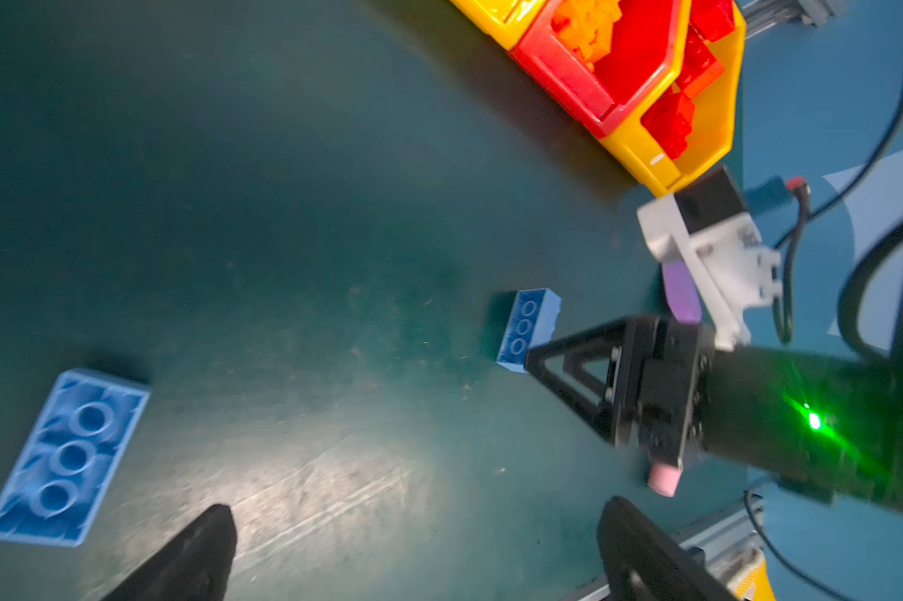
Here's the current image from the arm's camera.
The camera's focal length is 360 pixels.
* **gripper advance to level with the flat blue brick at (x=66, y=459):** 5.3 centimetres
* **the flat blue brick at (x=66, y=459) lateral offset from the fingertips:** 14.8 centimetres left
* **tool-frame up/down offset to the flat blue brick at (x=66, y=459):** 3.5 centimetres down
